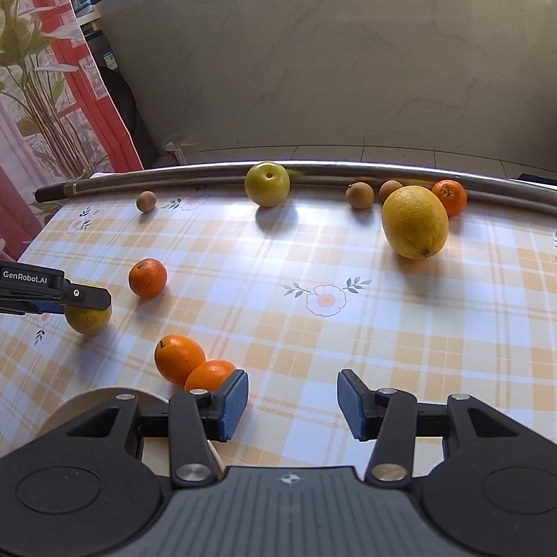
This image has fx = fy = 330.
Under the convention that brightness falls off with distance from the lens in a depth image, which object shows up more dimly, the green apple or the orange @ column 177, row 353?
The green apple
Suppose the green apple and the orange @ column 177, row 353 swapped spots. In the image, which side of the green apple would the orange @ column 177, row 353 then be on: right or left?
Right
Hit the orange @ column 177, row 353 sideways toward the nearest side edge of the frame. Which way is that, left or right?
Left
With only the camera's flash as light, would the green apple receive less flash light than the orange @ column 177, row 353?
Yes
